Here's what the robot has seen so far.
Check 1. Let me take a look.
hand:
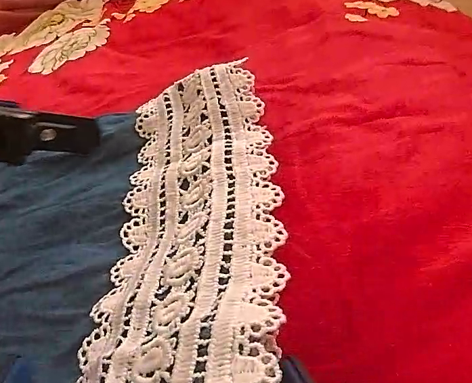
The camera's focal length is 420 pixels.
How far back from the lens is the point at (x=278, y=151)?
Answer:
189 mm from the camera.
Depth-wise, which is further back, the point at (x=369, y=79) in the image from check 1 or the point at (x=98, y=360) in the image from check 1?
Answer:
the point at (x=369, y=79) in the image from check 1
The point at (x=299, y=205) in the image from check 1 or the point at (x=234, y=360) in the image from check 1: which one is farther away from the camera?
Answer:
It would be the point at (x=299, y=205) in the image from check 1.
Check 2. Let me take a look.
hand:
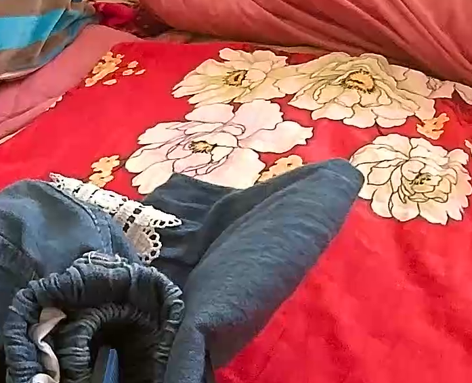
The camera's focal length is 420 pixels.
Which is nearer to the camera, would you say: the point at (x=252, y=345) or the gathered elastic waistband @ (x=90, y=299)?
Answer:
I'd say the gathered elastic waistband @ (x=90, y=299).
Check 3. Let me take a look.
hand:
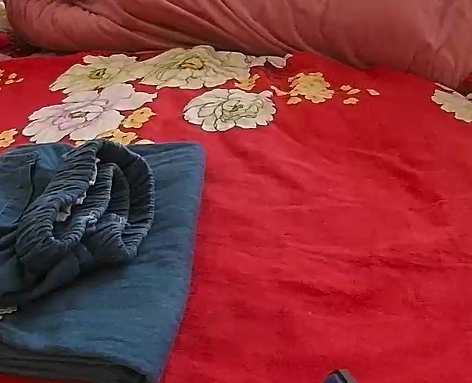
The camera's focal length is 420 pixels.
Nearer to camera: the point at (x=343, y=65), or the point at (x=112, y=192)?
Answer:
The point at (x=112, y=192), by the look of it.
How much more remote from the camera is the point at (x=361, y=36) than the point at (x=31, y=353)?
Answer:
391 mm behind.
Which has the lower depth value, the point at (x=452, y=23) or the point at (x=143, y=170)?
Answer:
Pretty sure it's the point at (x=143, y=170).
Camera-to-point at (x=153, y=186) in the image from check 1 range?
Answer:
Estimated at 181 mm.
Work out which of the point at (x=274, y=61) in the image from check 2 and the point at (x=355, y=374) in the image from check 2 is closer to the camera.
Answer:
The point at (x=355, y=374) in the image from check 2.
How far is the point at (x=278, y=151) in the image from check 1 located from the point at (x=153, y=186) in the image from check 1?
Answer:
roughly 58 mm
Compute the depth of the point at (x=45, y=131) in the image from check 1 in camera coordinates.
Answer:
Looks like 174 mm.
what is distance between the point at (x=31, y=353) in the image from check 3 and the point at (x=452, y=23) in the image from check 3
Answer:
~656 mm
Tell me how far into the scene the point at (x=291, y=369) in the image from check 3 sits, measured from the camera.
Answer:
191 mm from the camera.
